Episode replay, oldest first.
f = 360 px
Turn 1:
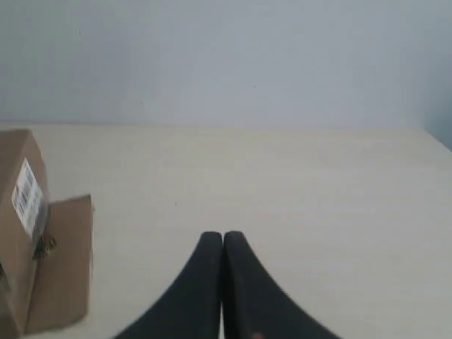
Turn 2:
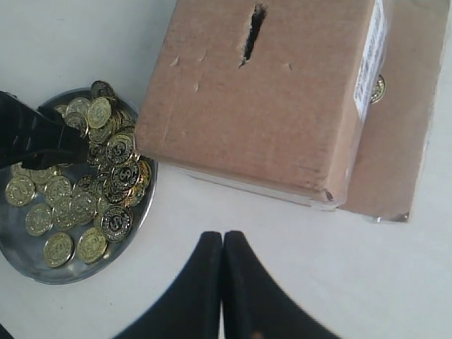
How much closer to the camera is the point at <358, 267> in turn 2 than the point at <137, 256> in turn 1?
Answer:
110 mm
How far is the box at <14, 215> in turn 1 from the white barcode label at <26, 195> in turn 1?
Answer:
41 mm
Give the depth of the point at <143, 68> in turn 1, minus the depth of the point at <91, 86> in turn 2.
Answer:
240 mm
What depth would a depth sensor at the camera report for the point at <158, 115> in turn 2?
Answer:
244 mm
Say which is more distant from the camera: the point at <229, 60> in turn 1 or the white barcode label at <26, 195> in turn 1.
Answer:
the point at <229, 60> in turn 1
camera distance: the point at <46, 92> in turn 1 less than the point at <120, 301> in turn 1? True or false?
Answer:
false
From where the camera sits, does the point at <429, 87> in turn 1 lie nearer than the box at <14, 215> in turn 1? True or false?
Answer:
false
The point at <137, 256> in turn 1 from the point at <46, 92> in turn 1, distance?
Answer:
389 mm
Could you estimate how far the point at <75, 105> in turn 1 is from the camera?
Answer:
647 mm
